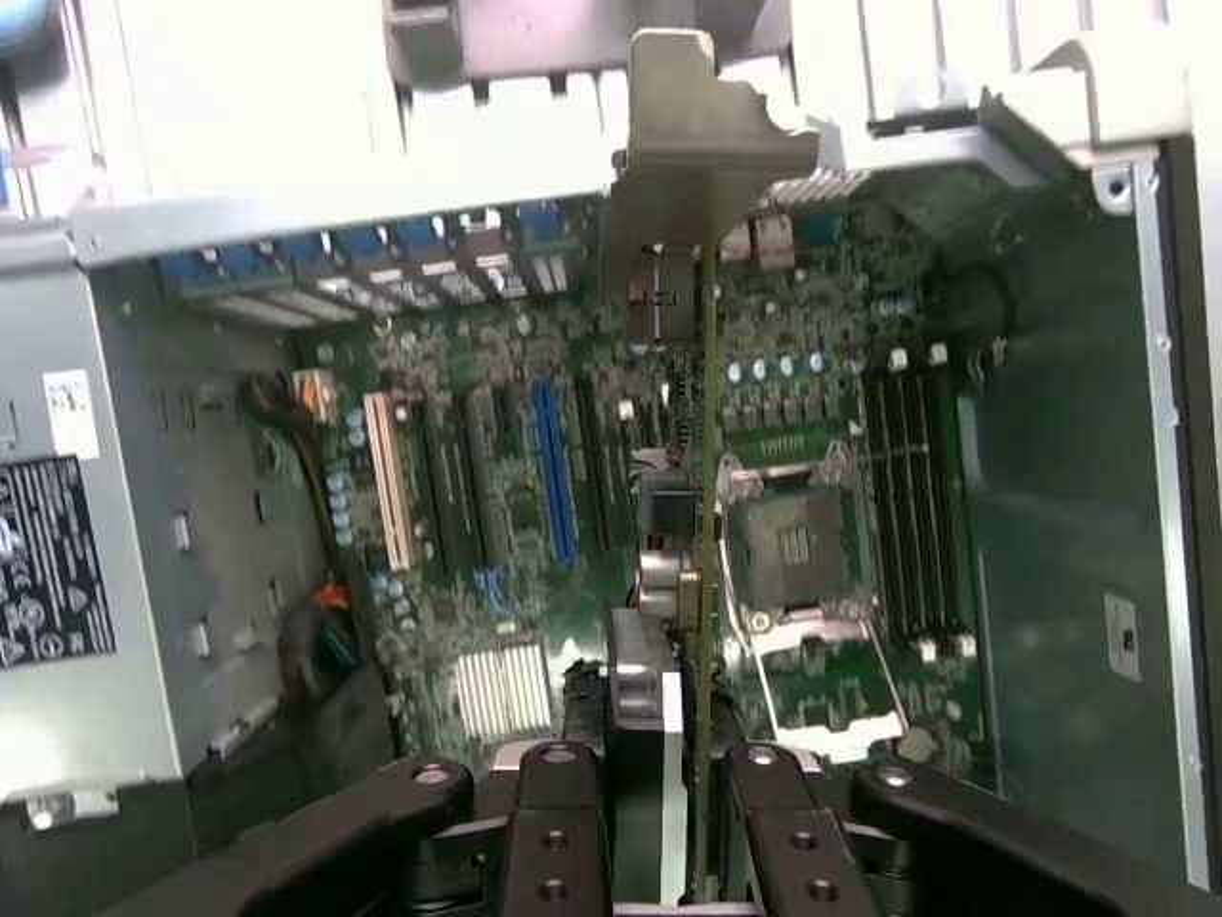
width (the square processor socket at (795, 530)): 4.9cm
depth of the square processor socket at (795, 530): 38.2cm
